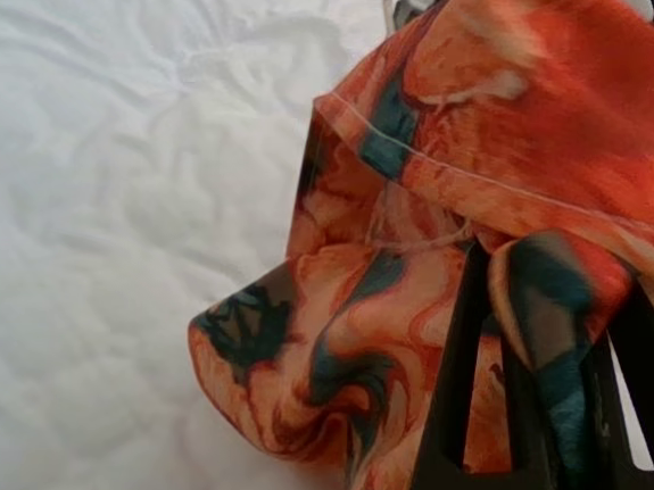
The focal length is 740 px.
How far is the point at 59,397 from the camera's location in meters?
0.502

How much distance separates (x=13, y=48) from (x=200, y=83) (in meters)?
0.149

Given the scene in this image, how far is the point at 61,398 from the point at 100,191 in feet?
0.573

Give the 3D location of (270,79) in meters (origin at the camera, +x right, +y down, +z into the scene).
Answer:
(-0.048, -0.153, 0.720)

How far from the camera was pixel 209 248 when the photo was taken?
602mm

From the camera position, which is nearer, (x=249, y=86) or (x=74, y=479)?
(x=74, y=479)

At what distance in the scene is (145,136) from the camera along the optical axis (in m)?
0.653

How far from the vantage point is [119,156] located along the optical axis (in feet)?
2.090

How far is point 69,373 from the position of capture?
0.513 m

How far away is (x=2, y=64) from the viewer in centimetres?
67.4

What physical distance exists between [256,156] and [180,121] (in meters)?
0.069

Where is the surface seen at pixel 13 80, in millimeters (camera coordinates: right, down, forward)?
(-246, -132, 665)

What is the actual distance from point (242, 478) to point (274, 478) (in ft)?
0.066

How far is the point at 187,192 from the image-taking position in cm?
63.0

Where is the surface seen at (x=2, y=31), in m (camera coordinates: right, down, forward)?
(-0.265, -0.179, 0.698)

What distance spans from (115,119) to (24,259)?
6.12 inches

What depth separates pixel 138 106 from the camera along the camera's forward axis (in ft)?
2.209

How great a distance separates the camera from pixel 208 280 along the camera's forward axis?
57.9 cm

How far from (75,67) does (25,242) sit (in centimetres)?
19.1
